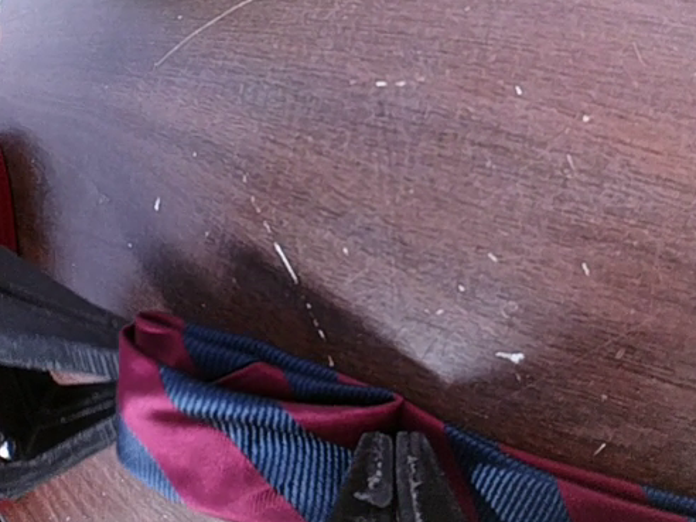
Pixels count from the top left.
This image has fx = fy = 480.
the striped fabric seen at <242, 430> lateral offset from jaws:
left: 31 mm
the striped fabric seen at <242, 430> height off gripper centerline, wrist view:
up: 8 mm
